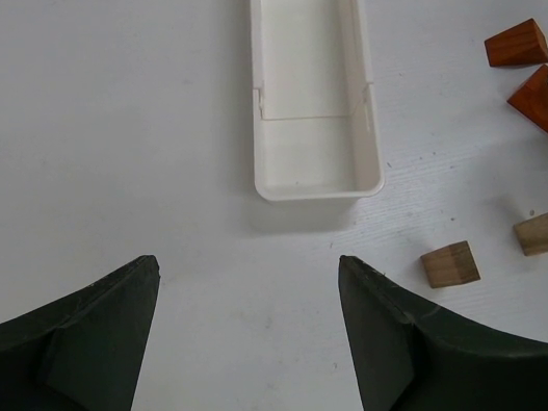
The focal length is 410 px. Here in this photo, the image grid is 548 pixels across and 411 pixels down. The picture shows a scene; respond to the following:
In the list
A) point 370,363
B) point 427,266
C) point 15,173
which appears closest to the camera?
point 370,363

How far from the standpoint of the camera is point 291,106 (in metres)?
0.387

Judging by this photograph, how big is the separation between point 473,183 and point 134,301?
1.108 ft

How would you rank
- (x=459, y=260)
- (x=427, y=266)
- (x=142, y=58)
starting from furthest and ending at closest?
(x=142, y=58) > (x=427, y=266) > (x=459, y=260)

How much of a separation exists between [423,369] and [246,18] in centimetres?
41.0

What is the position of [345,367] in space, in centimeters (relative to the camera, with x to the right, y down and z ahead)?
(5.9, 13.3, 33.1)

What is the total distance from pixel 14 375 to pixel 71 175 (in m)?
0.346

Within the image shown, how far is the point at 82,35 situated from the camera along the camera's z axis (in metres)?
0.409

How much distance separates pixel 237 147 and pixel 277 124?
1.68 inches

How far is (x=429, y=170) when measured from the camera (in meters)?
0.375

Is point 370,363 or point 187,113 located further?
point 187,113

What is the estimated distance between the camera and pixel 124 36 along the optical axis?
40.9cm

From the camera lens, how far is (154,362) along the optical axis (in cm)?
33.0

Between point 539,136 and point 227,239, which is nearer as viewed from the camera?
point 227,239

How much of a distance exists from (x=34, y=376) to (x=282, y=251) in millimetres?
291

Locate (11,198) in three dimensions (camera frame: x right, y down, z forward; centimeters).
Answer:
(-24.2, -0.7, 36.6)

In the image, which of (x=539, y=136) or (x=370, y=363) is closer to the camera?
(x=370, y=363)

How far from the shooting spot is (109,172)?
37.3cm

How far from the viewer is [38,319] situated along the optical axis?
86 millimetres

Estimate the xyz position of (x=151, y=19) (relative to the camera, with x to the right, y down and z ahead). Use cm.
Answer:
(-12.5, -18.9, 41.4)

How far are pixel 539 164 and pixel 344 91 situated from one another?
189 mm

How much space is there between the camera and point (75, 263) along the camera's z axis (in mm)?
351

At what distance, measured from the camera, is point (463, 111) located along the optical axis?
389 mm
